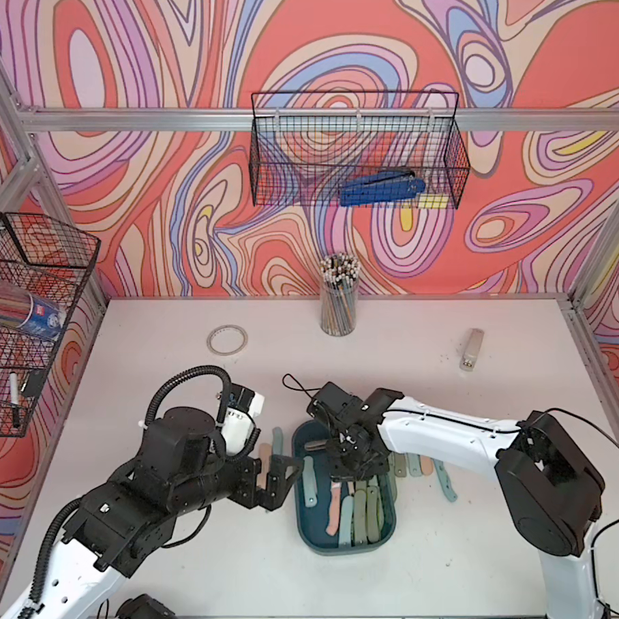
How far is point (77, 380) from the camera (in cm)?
109.4
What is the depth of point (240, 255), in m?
1.176
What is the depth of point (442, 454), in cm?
59.9
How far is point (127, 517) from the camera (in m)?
0.488
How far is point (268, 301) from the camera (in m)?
1.276
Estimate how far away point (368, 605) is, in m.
0.803
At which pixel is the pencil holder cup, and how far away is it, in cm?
(339, 273), 101.8 cm
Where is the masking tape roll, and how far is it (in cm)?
(227, 340), 115.1 cm
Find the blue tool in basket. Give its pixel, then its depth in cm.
(405, 184), 87.9 cm
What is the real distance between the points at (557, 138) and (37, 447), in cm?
119.3
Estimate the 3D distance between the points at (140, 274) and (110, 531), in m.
0.846
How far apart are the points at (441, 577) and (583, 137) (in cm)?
86.1
